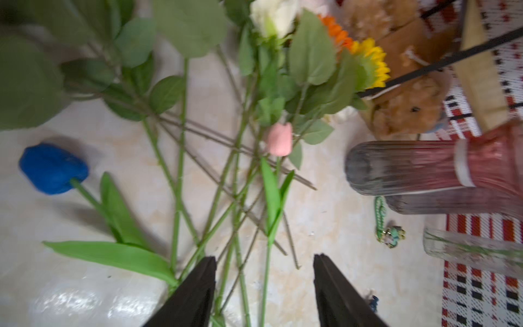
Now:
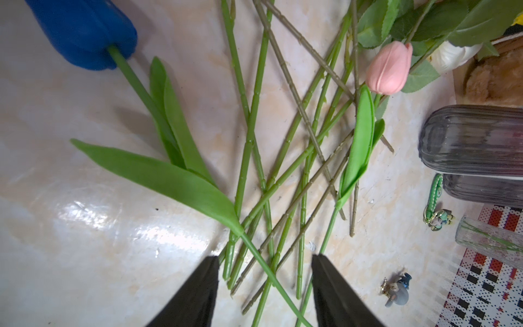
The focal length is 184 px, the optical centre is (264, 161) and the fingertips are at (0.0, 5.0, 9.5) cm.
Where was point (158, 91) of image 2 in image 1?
[105, 193]
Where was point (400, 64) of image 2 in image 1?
[282, 137]
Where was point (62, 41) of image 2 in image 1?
[40, 186]
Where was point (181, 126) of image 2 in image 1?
[123, 213]
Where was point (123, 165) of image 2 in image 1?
[79, 251]
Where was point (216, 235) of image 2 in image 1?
[163, 290]
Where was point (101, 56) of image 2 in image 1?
[65, 186]
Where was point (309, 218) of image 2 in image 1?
[245, 260]
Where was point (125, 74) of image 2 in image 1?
[79, 192]
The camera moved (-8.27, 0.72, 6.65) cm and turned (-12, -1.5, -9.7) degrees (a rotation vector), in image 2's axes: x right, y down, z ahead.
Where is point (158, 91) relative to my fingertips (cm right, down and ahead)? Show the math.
In image 1: (105, 193)
Lens distortion: small
Without the rotation = (105, 193) rotated by (12, 1.5, 9.7) degrees = (113, 128)
Parallax in x = 113 − 158 = -45 px
Pixels from centre = 113 − 264 = -151 px
Depth = (focal length × move right − pixels from centre × move ahead) ÷ parallax = (184 × (-8.27) − (-151) × 6.65) ÷ (-45) = (-1521.68 − (-1004.15)) ÷ (-45) = -517.53 ÷ (-45) = 11.5 cm
Right of the camera ≈ -6.6 cm
Down from the camera ≈ -4.1 cm
Offset = (right, down, depth) − fingertips = (-6.6, -4.1, 11.5) − (0.0, 5.0, 9.5) = (-6.6, -9.1, 2.0) cm
Between the fingers? no
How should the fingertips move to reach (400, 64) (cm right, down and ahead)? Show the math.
In image 1: (282, 137)
Lens distortion: small
Without the rotation = (282, 137) rotated by (12, 1.5, 9.7) degrees = (295, 100)
Parallax in x = 295 − 400 = -105 px
Pixels from centre = 295 − 264 = 31 px
Depth = (focal length × move right − pixels from centre × move ahead) ÷ parallax = (184 × (-8.27) − 31 × 6.65) ÷ (-105) = (-1521.68 − 206.15) ÷ (-105) = -1727.83 ÷ (-105) = 16.5 cm
Right of the camera ≈ 12.2 cm
Down from the camera ≈ -8.2 cm
Offset = (right, down, depth) − fingertips = (12.2, -8.2, 16.5) − (0.0, 5.0, 9.5) = (12.2, -13.2, 7.0) cm
Between the fingers? no
